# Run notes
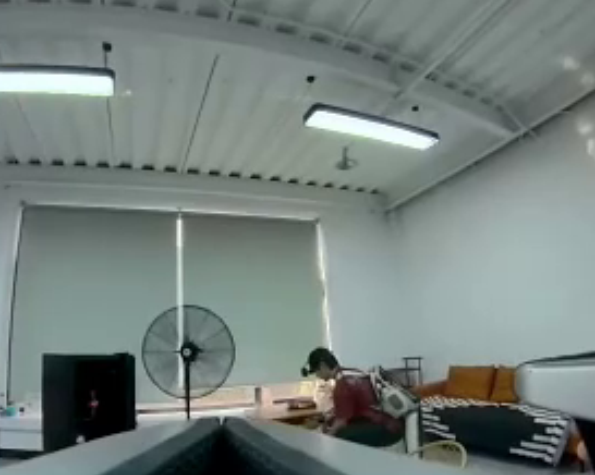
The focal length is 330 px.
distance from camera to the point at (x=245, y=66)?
2.18m.

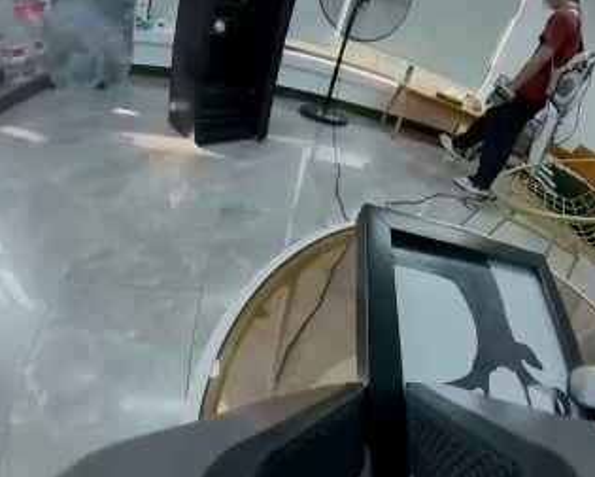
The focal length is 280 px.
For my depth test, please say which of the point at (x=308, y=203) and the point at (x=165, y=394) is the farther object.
The point at (x=308, y=203).

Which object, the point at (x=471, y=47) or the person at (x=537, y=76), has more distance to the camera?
The point at (x=471, y=47).

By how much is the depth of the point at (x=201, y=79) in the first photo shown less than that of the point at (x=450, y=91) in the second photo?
0.49m.

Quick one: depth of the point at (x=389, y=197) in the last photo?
1.43m.

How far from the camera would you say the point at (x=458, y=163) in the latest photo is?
2.26m.

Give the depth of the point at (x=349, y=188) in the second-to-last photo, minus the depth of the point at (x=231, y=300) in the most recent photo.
3.60m.

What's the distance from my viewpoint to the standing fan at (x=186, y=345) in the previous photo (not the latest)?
2.60m.

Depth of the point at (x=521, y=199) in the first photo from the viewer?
3.22m.

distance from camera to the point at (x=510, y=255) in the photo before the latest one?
3.28m.

